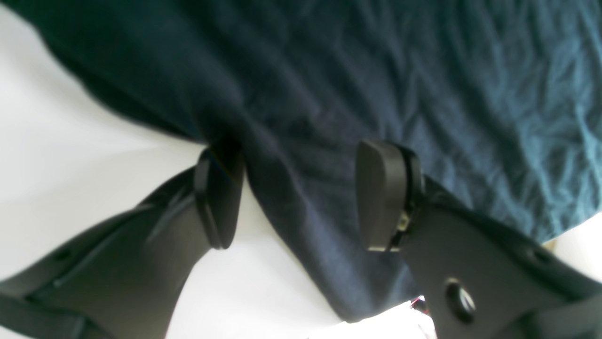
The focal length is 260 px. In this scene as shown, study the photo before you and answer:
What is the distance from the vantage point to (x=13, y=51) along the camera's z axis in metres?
0.082

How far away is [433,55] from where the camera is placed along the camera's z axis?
0.440 feet

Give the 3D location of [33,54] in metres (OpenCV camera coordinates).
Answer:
(-0.092, -0.040, 0.084)

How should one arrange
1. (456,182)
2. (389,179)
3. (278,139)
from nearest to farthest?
(389,179) < (278,139) < (456,182)

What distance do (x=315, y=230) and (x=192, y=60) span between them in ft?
0.314

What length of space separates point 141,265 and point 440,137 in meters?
0.159

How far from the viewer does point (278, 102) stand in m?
0.113

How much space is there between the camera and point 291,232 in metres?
0.131

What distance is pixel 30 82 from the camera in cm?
8.6

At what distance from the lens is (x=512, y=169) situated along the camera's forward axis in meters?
0.180

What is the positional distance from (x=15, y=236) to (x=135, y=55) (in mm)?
85

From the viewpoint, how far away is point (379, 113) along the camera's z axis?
133 mm

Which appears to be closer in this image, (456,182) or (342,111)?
(342,111)

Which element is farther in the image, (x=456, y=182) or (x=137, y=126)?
(x=456, y=182)

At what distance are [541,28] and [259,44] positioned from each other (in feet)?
0.551

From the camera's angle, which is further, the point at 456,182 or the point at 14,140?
the point at 456,182

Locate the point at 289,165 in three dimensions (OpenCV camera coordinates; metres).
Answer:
(-0.008, -0.003, 0.121)

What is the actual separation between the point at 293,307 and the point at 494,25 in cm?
19.3

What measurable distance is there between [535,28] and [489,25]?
0.118 ft

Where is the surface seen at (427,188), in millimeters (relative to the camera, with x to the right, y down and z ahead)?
(38, 5, 81)

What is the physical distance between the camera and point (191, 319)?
0.422 ft

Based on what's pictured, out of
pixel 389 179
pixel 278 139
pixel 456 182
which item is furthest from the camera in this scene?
pixel 456 182

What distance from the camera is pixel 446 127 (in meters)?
0.153
